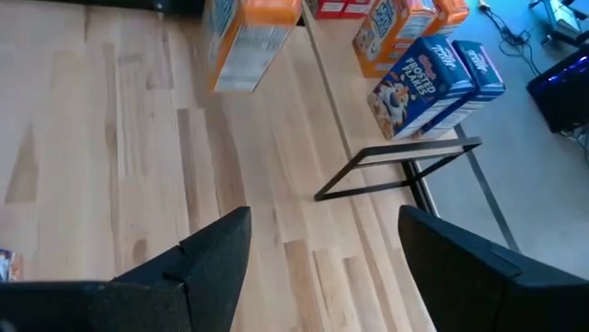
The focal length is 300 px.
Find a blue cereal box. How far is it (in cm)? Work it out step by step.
Position in the image: (426, 82)
Endpoints: (375, 116), (456, 55)
Size in the image = sqrt((456 - 375)^2 + (116 - 55)^2) = 101 px
True size: about 12.4 cm
Distance from the camera = focal length * true size / size in the image = 300 * 12.4 / 101 = 36.8 cm
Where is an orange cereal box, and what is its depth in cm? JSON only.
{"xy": [398, 21], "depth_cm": 37.1}
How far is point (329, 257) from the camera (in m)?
0.479
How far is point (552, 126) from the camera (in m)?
2.371
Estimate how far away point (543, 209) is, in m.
1.972
